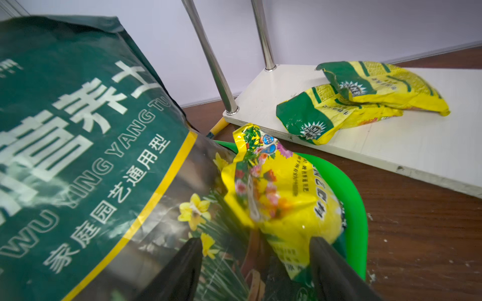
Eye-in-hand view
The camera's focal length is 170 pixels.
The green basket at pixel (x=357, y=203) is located 5 inches from the end effector's fingertips.
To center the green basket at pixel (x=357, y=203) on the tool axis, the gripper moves 4 inches right and 1 inch down.
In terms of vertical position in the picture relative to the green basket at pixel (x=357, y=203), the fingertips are further down.
